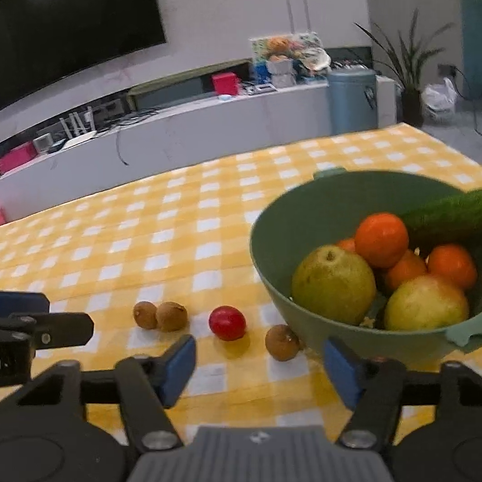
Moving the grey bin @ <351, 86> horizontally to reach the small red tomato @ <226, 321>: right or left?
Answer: left
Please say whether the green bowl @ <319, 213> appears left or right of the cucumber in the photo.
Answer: left
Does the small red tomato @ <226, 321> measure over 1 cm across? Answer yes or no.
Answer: yes
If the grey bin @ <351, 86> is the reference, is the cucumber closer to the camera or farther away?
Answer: closer
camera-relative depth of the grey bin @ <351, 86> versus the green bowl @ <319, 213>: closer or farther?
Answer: farther
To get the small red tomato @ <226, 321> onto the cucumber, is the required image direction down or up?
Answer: up
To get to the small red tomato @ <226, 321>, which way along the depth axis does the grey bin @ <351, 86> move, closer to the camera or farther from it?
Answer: closer
